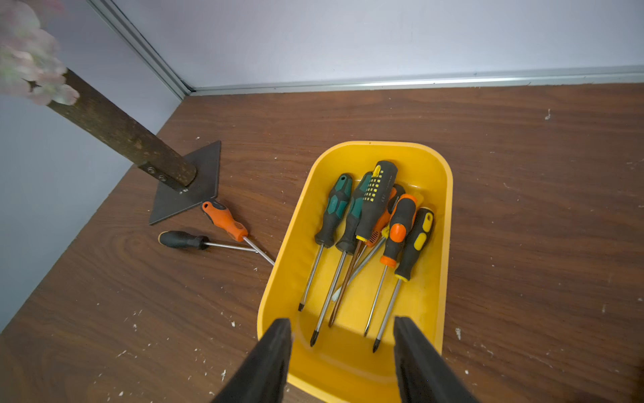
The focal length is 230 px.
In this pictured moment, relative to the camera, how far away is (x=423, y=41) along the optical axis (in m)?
0.370

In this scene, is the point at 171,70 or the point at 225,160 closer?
the point at 225,160

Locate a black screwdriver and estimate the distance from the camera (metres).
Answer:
(181, 240), 0.366 metres

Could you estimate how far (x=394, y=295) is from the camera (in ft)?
0.818

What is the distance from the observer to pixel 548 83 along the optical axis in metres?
0.339

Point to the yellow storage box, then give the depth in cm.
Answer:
(443,244), 21.0 cm

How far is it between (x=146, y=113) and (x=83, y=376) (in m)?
0.555

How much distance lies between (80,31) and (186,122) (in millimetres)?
240

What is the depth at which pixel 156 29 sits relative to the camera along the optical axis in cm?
52.1

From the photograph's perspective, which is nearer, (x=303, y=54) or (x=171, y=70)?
(x=303, y=54)

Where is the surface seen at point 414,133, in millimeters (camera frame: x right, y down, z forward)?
(132, -105, 366)

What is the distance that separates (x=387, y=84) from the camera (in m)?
0.436

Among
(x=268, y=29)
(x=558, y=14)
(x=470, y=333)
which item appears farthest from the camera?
(x=268, y=29)

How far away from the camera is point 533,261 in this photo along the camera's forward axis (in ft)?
0.780

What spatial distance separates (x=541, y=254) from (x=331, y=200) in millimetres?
236

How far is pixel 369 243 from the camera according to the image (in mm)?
277

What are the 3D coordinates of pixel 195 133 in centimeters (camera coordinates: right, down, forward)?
(-34.2, -16.0, 55.8)

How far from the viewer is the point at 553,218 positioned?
0.825 feet

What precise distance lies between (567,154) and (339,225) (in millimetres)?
297
